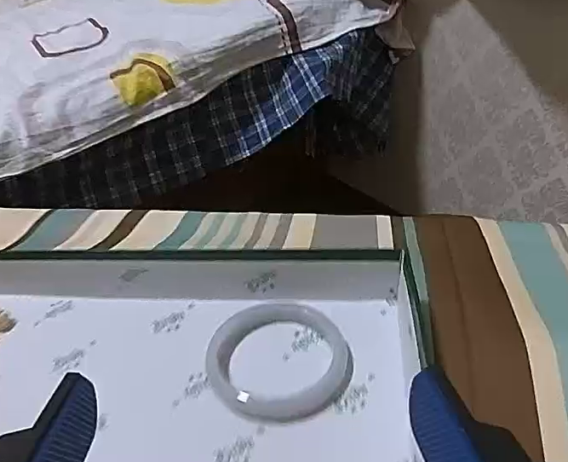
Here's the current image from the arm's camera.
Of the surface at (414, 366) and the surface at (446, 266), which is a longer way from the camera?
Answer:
the surface at (446, 266)
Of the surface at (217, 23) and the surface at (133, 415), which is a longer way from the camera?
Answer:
the surface at (217, 23)
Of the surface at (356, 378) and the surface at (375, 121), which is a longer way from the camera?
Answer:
the surface at (375, 121)
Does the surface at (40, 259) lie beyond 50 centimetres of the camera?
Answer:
nope
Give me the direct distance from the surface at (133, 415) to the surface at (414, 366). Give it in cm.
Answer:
13.4 centimetres
